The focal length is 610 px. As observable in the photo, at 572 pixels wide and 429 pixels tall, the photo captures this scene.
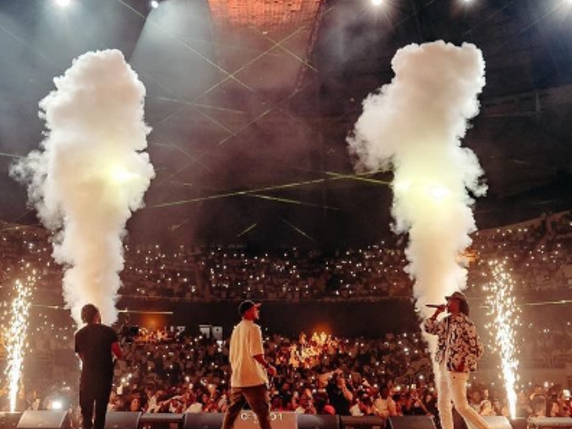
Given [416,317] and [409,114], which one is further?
[416,317]

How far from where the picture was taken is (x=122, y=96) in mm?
12457

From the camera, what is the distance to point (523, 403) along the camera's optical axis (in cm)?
1388

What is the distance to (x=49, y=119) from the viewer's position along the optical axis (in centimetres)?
1287

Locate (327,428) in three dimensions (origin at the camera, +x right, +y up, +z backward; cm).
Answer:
(59, -308, -906)

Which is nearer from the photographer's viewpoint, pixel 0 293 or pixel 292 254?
pixel 0 293

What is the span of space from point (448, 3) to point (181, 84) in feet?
34.5

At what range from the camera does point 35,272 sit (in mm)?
20269

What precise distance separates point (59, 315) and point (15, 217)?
4649 millimetres

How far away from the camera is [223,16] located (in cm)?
1621

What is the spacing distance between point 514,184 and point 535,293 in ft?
20.1

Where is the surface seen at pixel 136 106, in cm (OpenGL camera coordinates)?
(-309, 225, -1262)

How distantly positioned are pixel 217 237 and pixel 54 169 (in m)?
14.0

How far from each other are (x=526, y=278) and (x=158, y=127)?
50.0 feet

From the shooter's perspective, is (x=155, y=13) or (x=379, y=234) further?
(x=379, y=234)

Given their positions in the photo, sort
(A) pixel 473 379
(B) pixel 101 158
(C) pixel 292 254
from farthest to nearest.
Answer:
(C) pixel 292 254 → (A) pixel 473 379 → (B) pixel 101 158

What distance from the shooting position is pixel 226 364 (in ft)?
64.6

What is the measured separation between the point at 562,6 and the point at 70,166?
17531 millimetres

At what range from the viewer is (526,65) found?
2321 centimetres

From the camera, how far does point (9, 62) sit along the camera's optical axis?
73.4 feet

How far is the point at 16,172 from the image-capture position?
78.1 ft

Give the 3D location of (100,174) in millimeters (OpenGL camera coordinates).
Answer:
(-3587, 787, -11845)

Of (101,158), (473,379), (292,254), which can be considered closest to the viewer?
(101,158)
